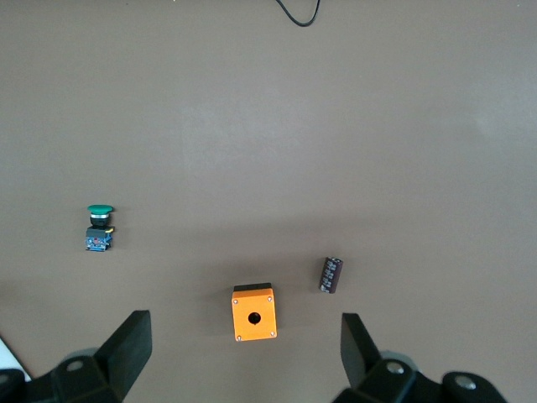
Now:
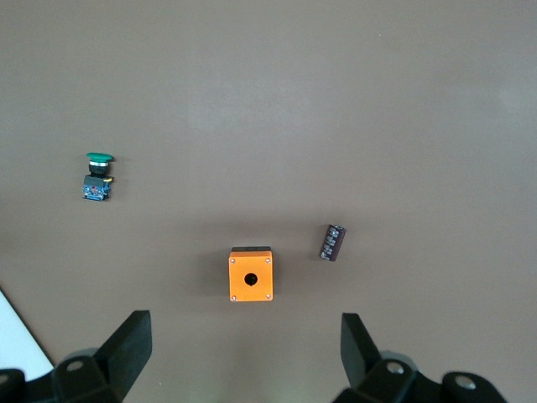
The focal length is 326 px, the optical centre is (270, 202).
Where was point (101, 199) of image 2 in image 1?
[104, 249]
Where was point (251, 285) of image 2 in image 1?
[255, 323]
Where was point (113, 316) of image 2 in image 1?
hidden
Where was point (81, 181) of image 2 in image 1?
[84, 234]
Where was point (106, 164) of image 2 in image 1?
[106, 215]
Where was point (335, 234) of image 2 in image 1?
[332, 267]
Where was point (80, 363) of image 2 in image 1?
on the gripper
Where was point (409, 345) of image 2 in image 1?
hidden
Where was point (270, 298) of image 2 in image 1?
[274, 335]
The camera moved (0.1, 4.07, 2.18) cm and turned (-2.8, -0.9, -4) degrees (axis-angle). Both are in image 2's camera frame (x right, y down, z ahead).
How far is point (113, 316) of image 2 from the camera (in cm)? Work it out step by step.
Same point in image 1: hidden, so can't triangulate
Depth ≈ 61.1 cm
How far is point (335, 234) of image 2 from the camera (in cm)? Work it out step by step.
Same point in image 1: (332, 267)
Lens distortion: small
With the camera's turn undone = (332, 267) rotated by (2.8, 0.9, 4) degrees = (333, 255)
Disparity in y = 255 - 234 = 21 px
Pixels from centre = 255 - 202 = 53 px
Depth = (focal length × move down - pixels from centre × move ahead) / disparity = (326 × 4.07 - 53 × 2.18) / 21 = (1326.82 - 115.54) / 21 = 1211.28 / 21 = 57.7 cm
